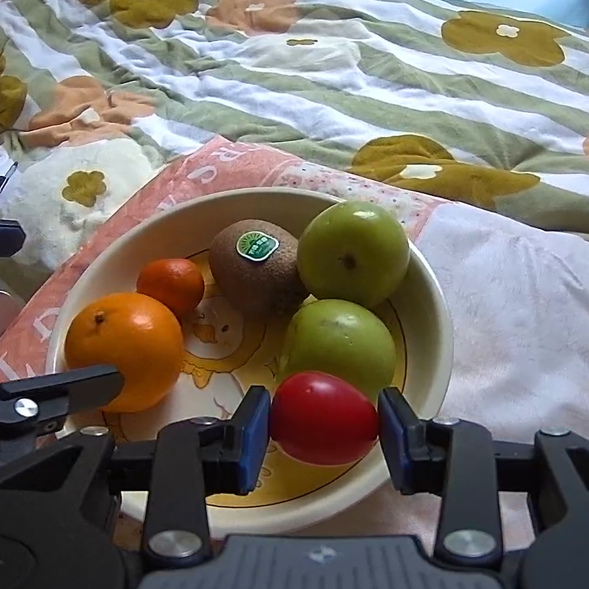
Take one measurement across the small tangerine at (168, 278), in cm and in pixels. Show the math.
Actual size ≈ 3.6 cm
Edges: (145, 264), (201, 300)
Size in the image = √((201 − 145)² + (300 − 264)²) = 67 px
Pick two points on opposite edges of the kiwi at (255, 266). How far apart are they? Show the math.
Actual size ≈ 5.4 cm
Edges: (247, 219), (265, 318)
Size in the image = √((265 − 247)² + (318 − 219)²) = 101 px
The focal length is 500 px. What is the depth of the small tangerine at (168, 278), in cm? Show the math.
Distance from the camera = focal length × actual size / size in the image = 500 × 3.6 / 67 = 26.9 cm
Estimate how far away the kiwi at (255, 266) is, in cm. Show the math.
Distance from the camera = focal length × actual size / size in the image = 500 × 5.4 / 101 = 26.7 cm
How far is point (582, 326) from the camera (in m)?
0.254
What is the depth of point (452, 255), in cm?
29.5
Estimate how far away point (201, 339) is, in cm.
26.0
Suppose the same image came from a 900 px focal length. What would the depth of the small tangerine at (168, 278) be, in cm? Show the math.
Distance from the camera = focal length × actual size / size in the image = 900 × 3.6 / 67 = 48.4 cm
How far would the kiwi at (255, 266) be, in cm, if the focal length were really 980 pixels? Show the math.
Distance from the camera = focal length × actual size / size in the image = 980 × 5.4 / 101 = 52.4 cm
